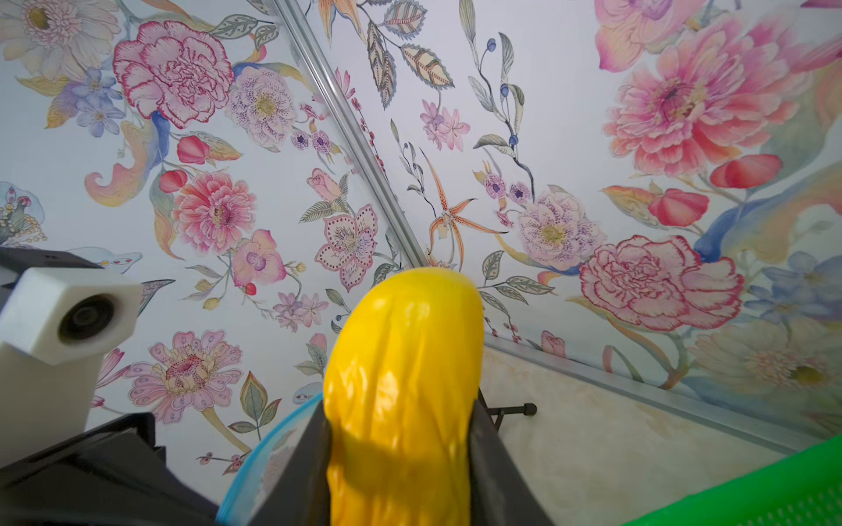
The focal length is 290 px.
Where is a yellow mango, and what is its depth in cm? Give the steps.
Pixel: (401, 377)
Edge pixels: (324, 395), (474, 399)
Size in the image = √((474 − 324)² + (399 − 395)²) = 150 px
Real size ≈ 4.1 cm
Distance from the camera = focal length × real size / size in the image = 290 × 4.1 / 150 = 7.9 cm
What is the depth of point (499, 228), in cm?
47.5
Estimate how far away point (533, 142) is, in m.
0.361
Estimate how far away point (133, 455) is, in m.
0.129
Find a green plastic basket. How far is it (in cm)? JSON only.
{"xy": [735, 506], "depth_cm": 20.8}
